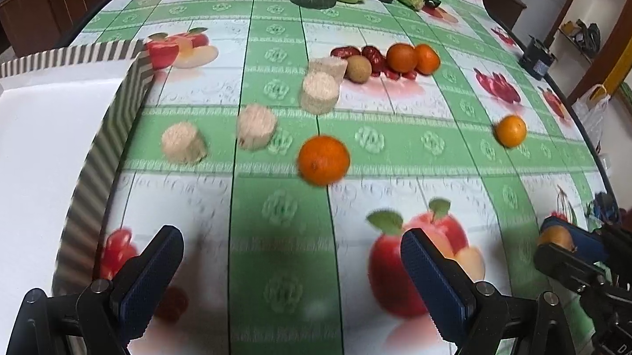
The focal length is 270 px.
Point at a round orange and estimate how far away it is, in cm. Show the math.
Position in the image: (322, 159)
Edge pixels: (298, 169), (347, 150)
Span in the image = sqrt((347 - 298)**2 + (169 - 150)**2) = 53 px
Real span ~ 3.1 cm
Distance = focal length * real span / span in the image = 270 * 3.1 / 53 = 15.8 cm
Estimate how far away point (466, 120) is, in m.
0.227
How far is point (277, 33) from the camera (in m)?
0.268
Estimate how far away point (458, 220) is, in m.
0.164
